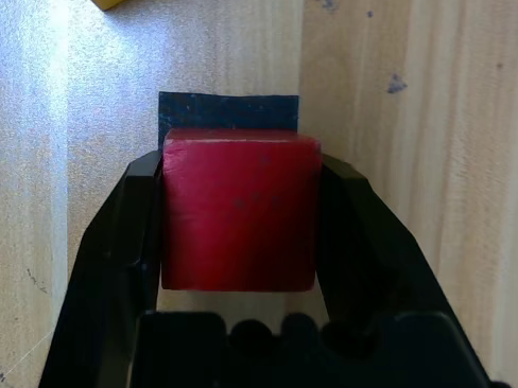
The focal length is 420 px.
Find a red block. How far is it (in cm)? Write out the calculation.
Position in the image: (240, 187)
Opposite edges: (166, 209), (315, 212)
Apparent size = sqrt((315 - 166)^2 + (212 - 209)^2) = 149 px
Real size ≈ 4.0 cm
Depth = focal length * real size / apparent size = 420 * 4.0 / 149 = 11.3 cm
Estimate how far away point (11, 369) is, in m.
0.153
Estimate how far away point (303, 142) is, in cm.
10.9
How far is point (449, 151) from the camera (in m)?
0.156
